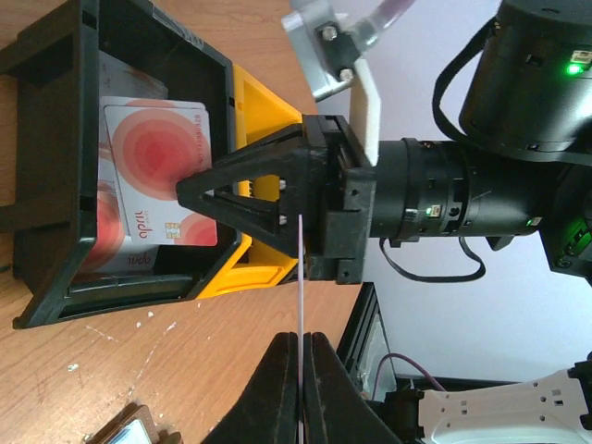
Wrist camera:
How far does the arm still need to advance before the fingertips are even with the smooth black plastic bin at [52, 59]?
A. 264 millimetres
B. 129 millimetres
Answer: B.
Aligning with the smooth black plastic bin. Lateral correction? Vertical correction?
A. 127 millimetres left, 71 millimetres down
B. 127 millimetres right, 71 millimetres down
C. 127 millimetres left, 71 millimetres up
D. 127 millimetres right, 71 millimetres up
Answer: C.
